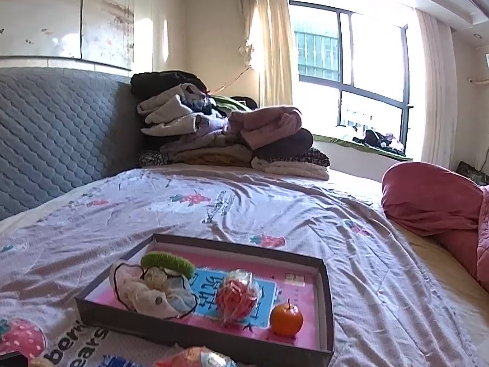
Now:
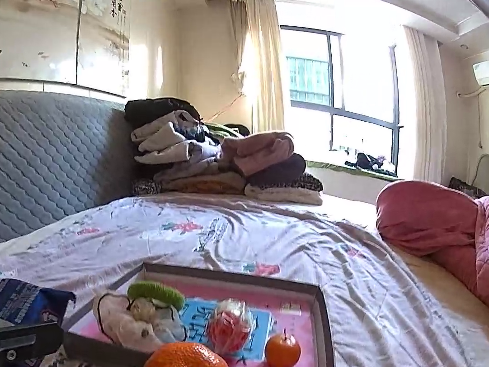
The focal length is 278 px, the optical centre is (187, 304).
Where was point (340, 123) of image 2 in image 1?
[349, 99]
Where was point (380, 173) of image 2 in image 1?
[388, 151]
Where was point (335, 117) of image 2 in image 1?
[343, 93]
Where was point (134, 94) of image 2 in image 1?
[140, 67]
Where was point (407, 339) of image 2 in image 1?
[405, 315]
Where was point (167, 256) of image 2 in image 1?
[176, 228]
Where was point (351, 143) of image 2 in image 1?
[360, 119]
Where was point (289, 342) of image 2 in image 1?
[293, 311]
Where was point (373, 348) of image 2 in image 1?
[372, 322]
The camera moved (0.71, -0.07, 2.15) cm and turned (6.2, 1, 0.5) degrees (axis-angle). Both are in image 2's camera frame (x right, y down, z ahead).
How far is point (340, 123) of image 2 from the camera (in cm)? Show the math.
Match in image 1: (349, 99)
Lens distortion: too large to triangulate
Estimated depth ≈ 248.4 cm
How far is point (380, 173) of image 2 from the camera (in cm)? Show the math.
Match in image 1: (388, 151)
Lens distortion: too large to triangulate
Estimated depth ≈ 217.9 cm
